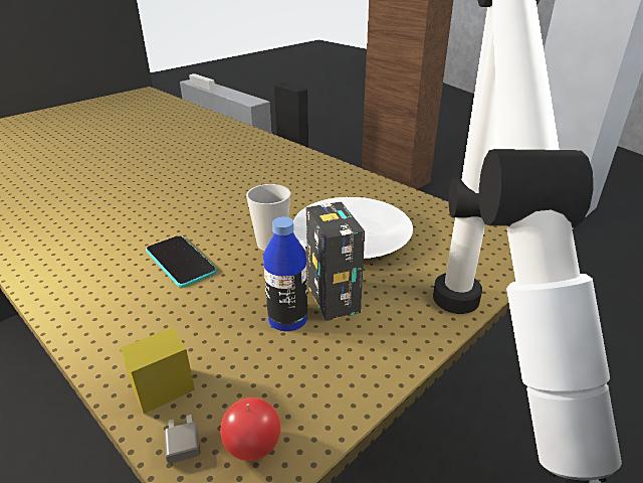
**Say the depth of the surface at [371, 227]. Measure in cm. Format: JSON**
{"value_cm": 102.5}

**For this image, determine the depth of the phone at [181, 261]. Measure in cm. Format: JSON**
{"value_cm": 91.8}

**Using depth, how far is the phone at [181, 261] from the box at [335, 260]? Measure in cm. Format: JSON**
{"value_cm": 33.8}

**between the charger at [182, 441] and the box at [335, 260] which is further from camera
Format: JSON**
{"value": "box"}

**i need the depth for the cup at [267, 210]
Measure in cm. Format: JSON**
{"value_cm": 89.8}

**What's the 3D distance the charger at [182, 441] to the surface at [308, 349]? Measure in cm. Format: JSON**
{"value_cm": 22.3}

